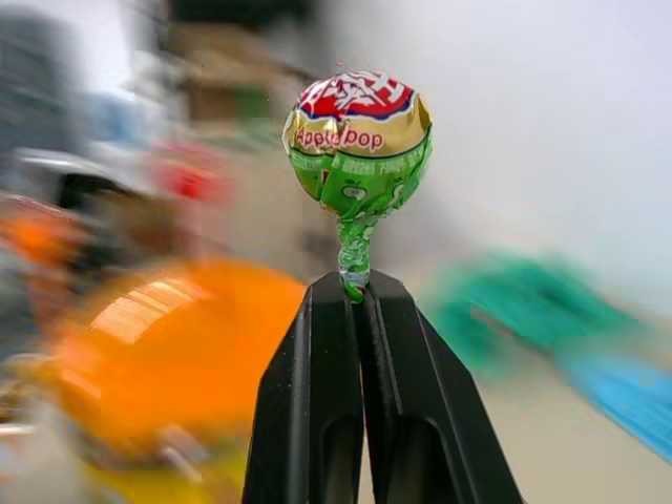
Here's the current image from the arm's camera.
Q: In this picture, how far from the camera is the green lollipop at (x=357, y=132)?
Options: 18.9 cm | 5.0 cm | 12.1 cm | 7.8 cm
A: 7.8 cm
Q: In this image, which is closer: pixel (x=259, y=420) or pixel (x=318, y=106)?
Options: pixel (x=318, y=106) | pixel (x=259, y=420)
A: pixel (x=259, y=420)
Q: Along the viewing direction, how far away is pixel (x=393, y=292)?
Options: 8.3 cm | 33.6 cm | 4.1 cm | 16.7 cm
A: 8.3 cm
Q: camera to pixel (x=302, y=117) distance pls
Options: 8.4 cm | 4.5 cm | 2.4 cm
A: 8.4 cm
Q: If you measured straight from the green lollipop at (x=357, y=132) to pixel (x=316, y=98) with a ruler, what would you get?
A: 1.3 cm
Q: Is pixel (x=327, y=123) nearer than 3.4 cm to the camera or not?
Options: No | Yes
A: No
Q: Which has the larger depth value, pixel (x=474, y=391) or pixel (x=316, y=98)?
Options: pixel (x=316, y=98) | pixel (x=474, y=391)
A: pixel (x=316, y=98)
